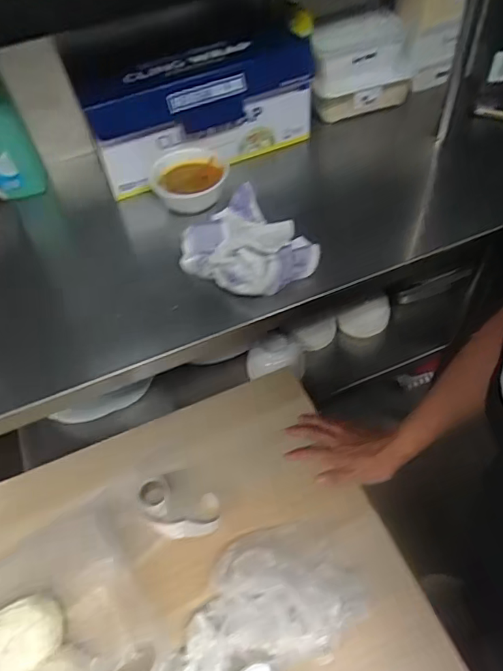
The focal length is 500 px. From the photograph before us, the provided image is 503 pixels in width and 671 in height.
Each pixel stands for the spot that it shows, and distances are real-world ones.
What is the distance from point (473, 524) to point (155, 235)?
2.074ft

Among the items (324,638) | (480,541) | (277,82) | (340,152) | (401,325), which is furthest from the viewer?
(401,325)

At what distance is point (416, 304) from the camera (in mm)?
1069

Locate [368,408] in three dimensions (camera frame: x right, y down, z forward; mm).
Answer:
(310, 194, 1328)

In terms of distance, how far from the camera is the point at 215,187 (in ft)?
2.41

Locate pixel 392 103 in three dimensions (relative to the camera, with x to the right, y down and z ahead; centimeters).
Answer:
(25.5, -41.9, 90.7)

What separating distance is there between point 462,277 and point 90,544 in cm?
85.6

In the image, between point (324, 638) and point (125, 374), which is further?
point (125, 374)

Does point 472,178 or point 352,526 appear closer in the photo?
point 352,526

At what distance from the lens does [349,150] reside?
0.91 m

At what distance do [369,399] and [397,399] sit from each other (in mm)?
83

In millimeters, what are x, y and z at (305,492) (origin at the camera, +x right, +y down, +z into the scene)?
(72, 210, 668)

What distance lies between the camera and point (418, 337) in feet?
3.37

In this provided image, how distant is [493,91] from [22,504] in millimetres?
1057

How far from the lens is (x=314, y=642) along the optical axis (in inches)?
21.04

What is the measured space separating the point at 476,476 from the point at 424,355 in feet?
1.14

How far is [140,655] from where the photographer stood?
57.0 centimetres

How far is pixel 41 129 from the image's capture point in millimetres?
801

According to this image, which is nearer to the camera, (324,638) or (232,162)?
(324,638)

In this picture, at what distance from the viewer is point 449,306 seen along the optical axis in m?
1.03

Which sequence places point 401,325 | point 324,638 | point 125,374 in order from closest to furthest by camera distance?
point 324,638 < point 125,374 < point 401,325

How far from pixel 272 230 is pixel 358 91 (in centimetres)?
33.7

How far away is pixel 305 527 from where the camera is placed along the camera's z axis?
645 mm
